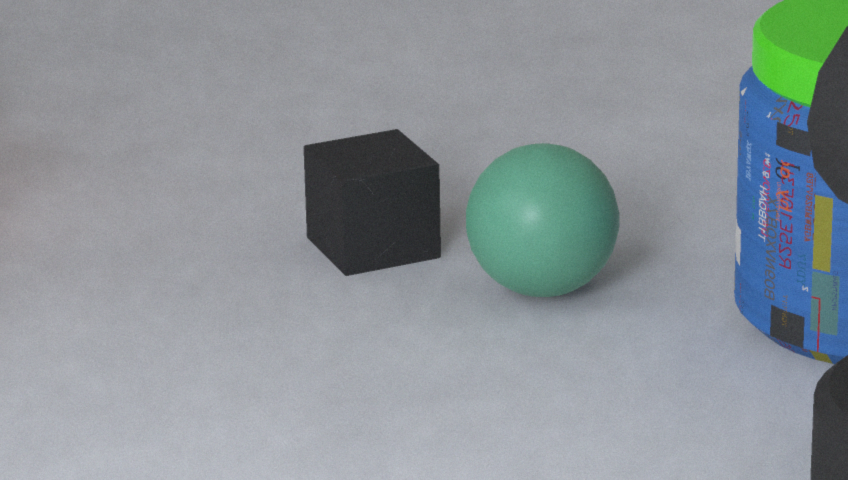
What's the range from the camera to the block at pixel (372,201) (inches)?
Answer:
37.8 in
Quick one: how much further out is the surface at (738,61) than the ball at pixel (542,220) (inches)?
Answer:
8.9 in
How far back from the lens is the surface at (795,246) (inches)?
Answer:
34.9 in
